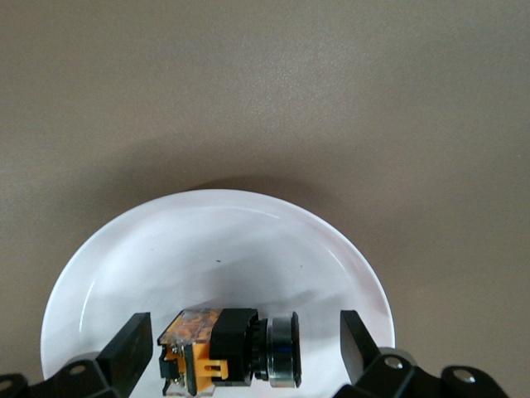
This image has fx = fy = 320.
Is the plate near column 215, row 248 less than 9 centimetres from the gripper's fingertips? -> Yes.
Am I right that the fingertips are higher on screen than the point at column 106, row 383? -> Yes.
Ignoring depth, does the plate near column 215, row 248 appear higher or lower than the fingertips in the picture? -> Higher.
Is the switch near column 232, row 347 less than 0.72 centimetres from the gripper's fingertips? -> No.
